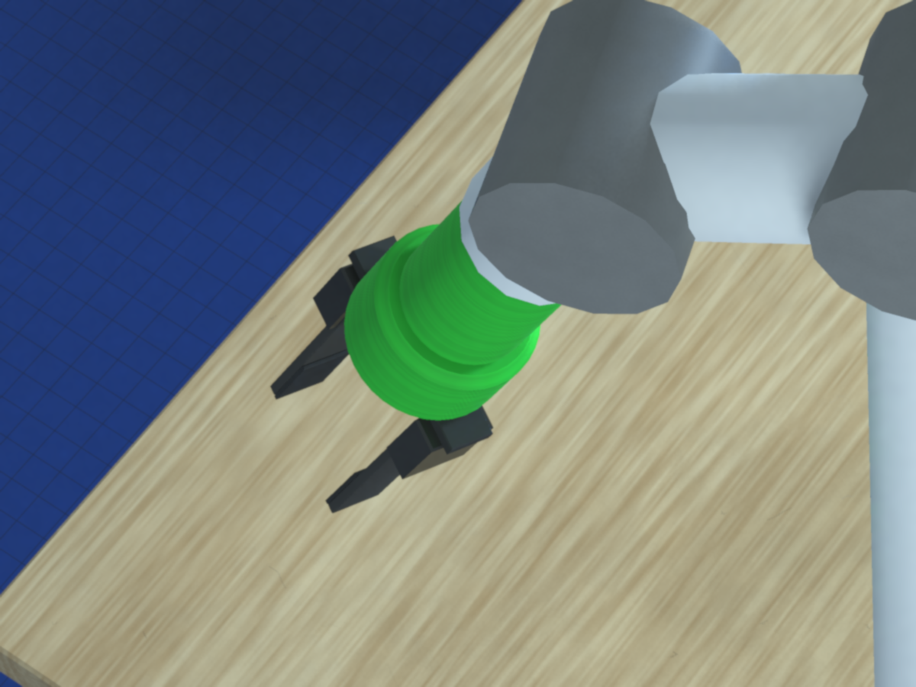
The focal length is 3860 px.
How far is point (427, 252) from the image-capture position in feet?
4.75

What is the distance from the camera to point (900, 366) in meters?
1.38

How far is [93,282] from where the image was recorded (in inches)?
123.31

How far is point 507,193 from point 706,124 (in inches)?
2.84

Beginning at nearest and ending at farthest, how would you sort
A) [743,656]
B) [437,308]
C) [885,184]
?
1. [885,184]
2. [437,308]
3. [743,656]

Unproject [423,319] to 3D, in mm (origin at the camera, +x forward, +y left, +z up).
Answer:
(1457, 13, 9)

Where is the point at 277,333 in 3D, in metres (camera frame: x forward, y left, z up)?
(2.063, 0.096, 0.005)

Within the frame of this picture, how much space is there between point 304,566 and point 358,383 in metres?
0.11

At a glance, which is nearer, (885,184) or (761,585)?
(885,184)

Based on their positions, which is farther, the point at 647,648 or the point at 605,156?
the point at 647,648

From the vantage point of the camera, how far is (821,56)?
84.98 inches

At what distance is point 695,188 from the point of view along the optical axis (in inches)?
51.99

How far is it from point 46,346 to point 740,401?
116.3cm

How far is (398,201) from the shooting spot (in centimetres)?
210.8

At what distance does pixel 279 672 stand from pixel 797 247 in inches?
14.79

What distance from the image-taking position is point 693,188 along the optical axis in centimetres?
132.1

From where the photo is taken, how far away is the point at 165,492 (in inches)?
79.24

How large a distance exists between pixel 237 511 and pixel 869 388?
2.117ft

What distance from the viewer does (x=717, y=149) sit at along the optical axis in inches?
51.79

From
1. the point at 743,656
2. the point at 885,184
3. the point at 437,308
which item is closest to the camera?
the point at 885,184

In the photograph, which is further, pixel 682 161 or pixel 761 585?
pixel 761 585

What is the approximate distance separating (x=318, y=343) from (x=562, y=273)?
0.777ft

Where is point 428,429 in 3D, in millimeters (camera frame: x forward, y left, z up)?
(1514, 12, -34)
